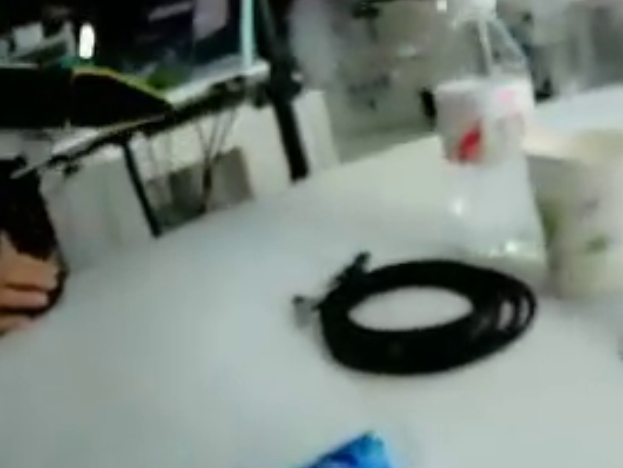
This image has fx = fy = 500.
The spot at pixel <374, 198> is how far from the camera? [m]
0.474 meters
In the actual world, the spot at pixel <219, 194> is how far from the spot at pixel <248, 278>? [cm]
172.2 centimeters
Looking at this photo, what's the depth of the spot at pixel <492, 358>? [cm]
21.2 centimeters
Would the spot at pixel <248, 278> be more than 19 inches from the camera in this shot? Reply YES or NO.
NO
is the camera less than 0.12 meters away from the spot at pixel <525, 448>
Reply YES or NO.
NO
